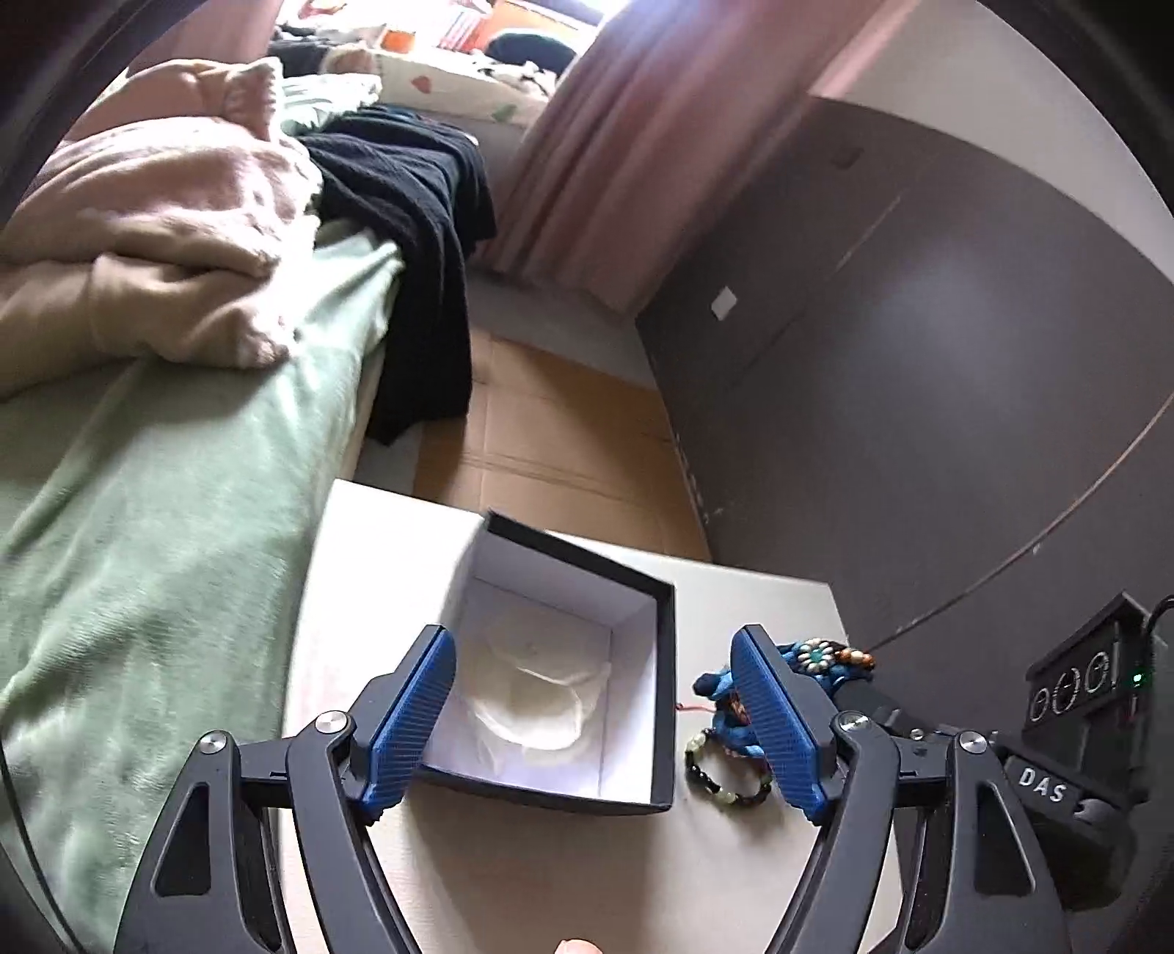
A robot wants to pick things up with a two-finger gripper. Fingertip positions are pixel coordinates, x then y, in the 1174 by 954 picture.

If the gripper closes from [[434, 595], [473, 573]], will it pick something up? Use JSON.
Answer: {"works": false, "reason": "finger_hits_object"}

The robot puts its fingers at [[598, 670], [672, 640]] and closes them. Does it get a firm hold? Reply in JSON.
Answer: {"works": true}

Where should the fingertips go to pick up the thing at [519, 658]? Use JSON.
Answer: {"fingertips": [[431, 575], [477, 592]]}

